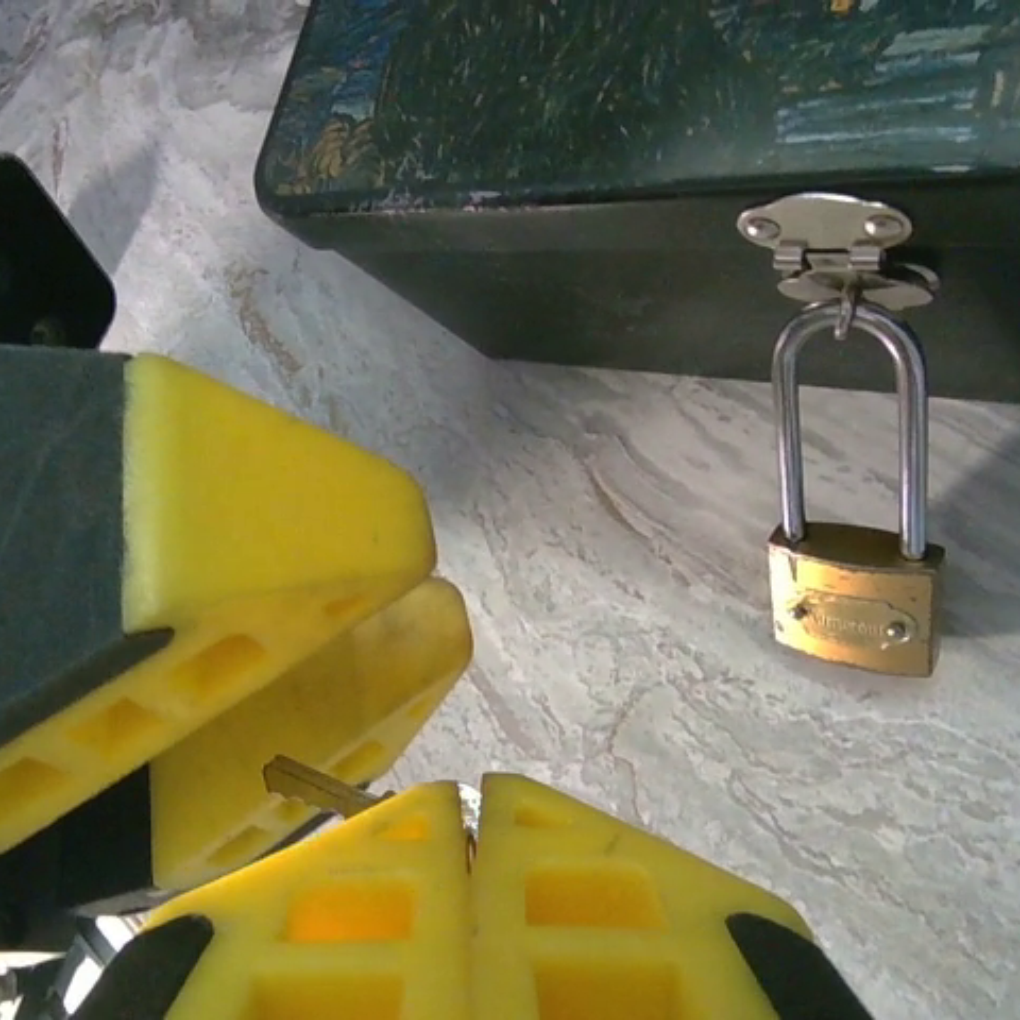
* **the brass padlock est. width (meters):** 0.024
